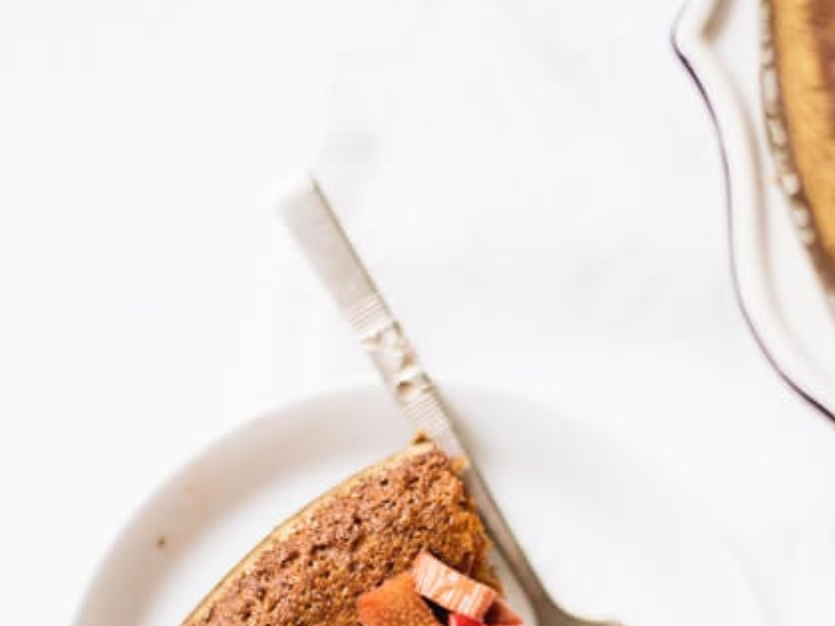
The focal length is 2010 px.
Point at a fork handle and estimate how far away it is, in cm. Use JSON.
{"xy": [396, 362], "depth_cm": 46.9}
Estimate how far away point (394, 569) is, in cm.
47.4
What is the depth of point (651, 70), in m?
0.477
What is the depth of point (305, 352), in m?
0.487
